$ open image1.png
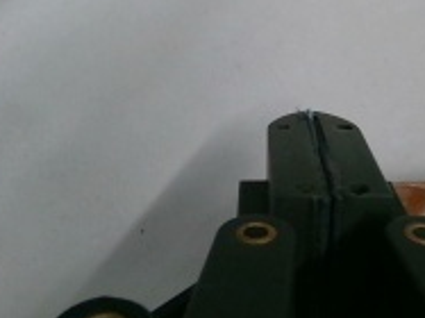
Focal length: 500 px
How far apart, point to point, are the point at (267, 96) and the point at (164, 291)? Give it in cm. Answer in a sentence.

The Euclidean distance from the point at (267, 96) to the point at (164, 291) measures 5.8cm.

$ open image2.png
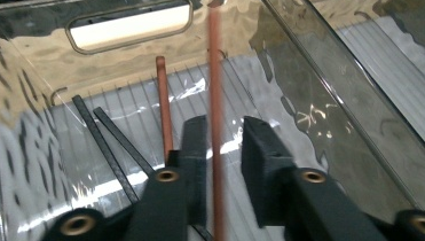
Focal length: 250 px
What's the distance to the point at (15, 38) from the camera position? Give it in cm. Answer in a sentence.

The picture puts the point at (15, 38) at a depth of 14.1cm.

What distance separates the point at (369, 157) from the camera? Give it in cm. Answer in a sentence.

The point at (369, 157) has a depth from the camera of 12.1cm.

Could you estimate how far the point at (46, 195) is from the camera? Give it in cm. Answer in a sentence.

The distance from the camera to the point at (46, 195) is 12.6cm.

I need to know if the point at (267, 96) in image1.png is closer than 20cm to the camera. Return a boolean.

True

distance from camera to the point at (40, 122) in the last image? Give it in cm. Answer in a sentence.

The scene depth at the point at (40, 122) in the last image is 15.2cm.

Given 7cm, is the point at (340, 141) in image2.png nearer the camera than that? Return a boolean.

False

